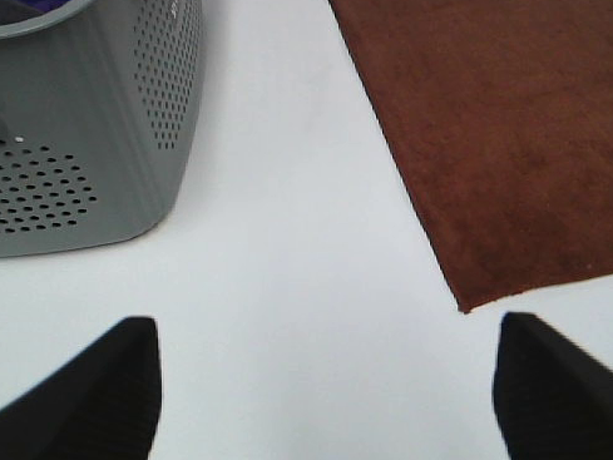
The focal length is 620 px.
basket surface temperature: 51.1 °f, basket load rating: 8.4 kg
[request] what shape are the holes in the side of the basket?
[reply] they're small, rounded slots that look like little ovals.
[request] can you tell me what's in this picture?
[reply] a grey plastic basket with holes in it and a flat brown piece of cloth sit on a white surface, with two dark rounded gripper tips at the bottom corners.
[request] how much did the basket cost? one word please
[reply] unknown
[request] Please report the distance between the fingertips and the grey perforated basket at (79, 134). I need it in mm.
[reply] 292
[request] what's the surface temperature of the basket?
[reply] the basket's surface temperature is 51.1 °f.
